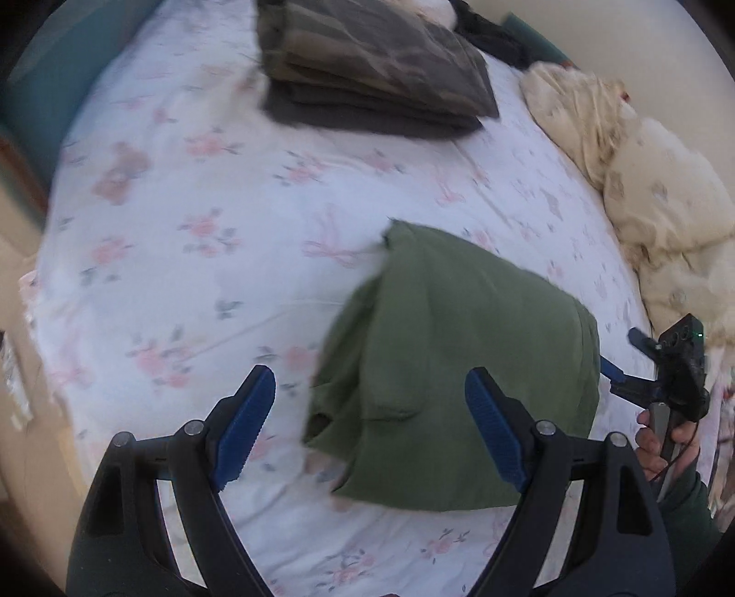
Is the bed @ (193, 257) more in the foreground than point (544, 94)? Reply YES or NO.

YES

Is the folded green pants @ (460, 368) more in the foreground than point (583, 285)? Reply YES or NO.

YES

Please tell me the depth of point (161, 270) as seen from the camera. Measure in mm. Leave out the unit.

173

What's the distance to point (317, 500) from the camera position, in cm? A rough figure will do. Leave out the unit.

16

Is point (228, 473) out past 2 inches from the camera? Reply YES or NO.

YES

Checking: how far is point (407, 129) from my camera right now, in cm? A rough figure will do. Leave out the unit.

30

